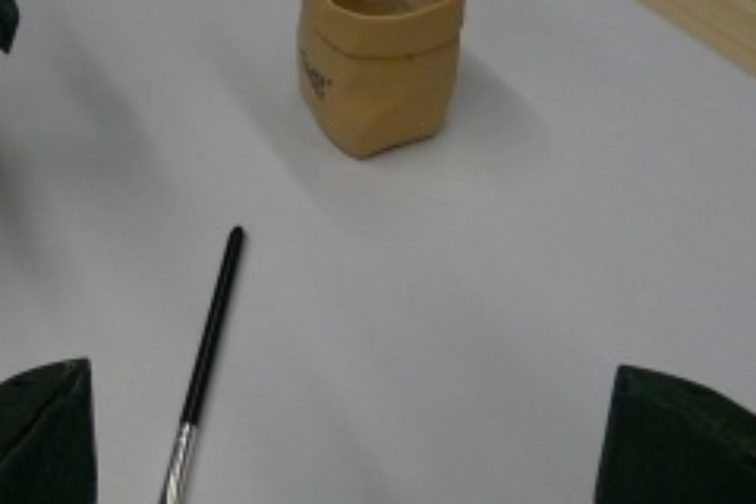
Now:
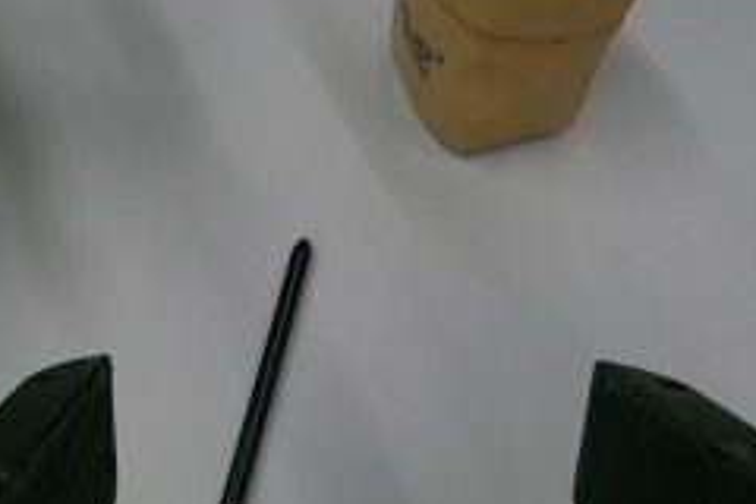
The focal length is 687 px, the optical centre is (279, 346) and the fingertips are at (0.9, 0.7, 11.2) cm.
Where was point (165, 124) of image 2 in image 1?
[121, 158]
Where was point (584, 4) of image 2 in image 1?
[424, 25]
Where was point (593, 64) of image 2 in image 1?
[450, 76]
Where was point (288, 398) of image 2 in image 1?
[228, 362]
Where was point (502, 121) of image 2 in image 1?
[384, 125]
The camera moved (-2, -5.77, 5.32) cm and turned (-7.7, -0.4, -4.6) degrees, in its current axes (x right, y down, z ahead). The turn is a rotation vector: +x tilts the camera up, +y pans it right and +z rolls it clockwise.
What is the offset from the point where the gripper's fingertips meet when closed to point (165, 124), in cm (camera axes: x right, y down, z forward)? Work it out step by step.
Same point in image 1: (121, 158)
Lens distortion: small
With the camera's turn undone = (121, 158) rotated by (7.7, 0.4, 4.6) degrees = (139, 42)
Parallax in y = 42 - 124 = -82 px
Pixels from centre = 42 - 346 = -304 px
Depth = (focal length · move down - pixels from centre · move ahead) / parallax = (687 · (-5.77) - (-304) · 5.32) / (-82) = (-3963.99 - (-1617.28)) / (-82) = -2346.71 / (-82) = 28.6 cm
Right of the camera = (x - centre x) · depth / focal length = (165 - 279) · 28.6 / 687 = -4.7 cm
Down from the camera = (y - centre y) · depth / focal length = (124 - 346) · 28.6 / 687 = -9.2 cm
Offset = (right, down, depth) - fingertips = (-4.7, -9.2, 28.6) - (0.9, 0.7, 11.2) = (-5.6, -9.9, 17.4) cm
Between the fingers? no
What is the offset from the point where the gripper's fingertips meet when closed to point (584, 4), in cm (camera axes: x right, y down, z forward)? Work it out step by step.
Same point in image 1: (424, 25)
Lens distortion: small
With the camera's turn undone = (424, 25) rotated by (7.7, 0.4, 4.6) degrees = (471, -82)
Parallax in x = 471 - 584 = -113 px
Pixels from centre = 471 - 279 = 192 px
Depth = (focal length · move right - pixels from centre · move ahead) / parallax = (687 · (-2) - 192 · 5.32) / (-113) = (-1374 - 1021.44) / (-113) = -2395.44 / (-113) = 21.2 cm
Right of the camera ≈ 9.5 cm
Down from the camera ≈ -10.7 cm
Offset = (right, down, depth) - fingertips = (9.5, -10.7, 21.2) - (0.9, 0.7, 11.2) = (8.6, -11.4, 10.0) cm
Between the fingers? no
